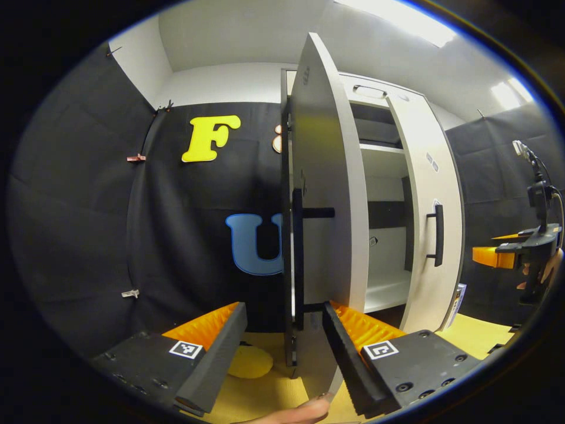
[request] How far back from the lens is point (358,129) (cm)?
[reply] 61
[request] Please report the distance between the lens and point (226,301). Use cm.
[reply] 81
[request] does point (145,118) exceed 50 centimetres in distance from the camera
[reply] Yes
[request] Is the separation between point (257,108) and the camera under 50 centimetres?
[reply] No
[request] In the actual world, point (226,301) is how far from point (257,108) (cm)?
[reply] 123
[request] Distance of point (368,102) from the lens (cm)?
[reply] 43
